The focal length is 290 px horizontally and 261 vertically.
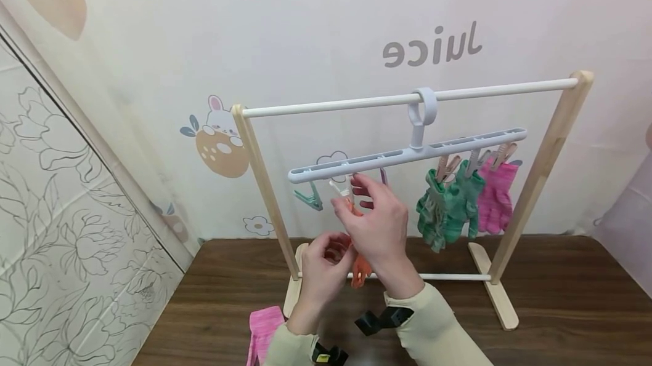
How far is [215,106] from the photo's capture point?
0.545 m

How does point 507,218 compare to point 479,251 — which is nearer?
point 507,218

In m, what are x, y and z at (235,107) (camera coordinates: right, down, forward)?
(-0.124, -0.116, 0.402)

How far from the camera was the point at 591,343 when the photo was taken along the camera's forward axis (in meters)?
0.484

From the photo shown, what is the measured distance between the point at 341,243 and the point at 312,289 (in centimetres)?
9.4

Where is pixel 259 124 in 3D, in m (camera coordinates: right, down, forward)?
(-0.139, -0.136, 0.609)

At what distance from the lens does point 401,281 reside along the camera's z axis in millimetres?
344

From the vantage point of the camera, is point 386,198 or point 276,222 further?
point 276,222

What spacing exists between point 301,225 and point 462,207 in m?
0.400

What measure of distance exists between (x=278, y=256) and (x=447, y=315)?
50.6 centimetres

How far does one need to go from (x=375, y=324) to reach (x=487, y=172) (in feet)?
1.151

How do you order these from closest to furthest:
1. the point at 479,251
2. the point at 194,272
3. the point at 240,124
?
the point at 240,124 < the point at 479,251 < the point at 194,272

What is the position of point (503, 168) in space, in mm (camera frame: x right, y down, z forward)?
(299, -26, 492)

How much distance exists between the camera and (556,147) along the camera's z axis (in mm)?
390

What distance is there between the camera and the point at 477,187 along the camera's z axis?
480mm

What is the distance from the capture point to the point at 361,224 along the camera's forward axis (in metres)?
0.360

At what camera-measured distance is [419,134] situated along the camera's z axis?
0.408 m

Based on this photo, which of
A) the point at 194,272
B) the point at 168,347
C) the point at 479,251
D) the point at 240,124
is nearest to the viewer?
the point at 240,124

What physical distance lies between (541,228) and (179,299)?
91.4cm

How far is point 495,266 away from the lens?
0.572 m

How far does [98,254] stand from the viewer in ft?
1.586

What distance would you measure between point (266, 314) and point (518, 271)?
54.7 cm

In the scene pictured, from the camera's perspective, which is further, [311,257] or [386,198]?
[311,257]
